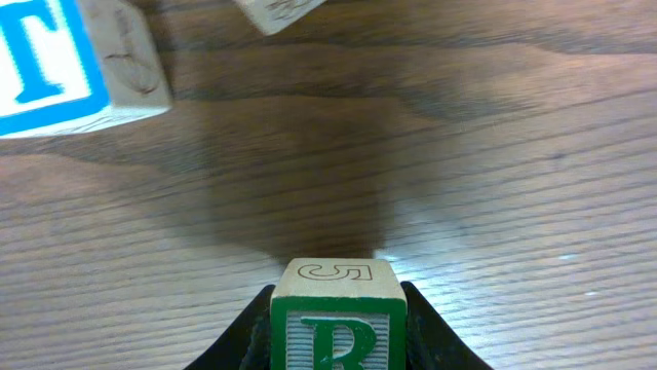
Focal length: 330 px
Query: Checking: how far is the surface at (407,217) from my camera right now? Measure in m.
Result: The camera is 0.111 meters from the surface at (407,217).
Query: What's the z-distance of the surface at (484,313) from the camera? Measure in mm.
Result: Roughly 119 millimeters from the viewpoint.
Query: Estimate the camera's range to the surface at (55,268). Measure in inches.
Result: Estimated at 4.4 inches.
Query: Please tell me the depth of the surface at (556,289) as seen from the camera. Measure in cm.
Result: It's about 11.7 centimeters away.
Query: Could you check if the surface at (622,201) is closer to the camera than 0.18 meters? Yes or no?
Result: Yes
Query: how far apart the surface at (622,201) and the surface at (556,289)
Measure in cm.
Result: About 3.7 centimeters apart.
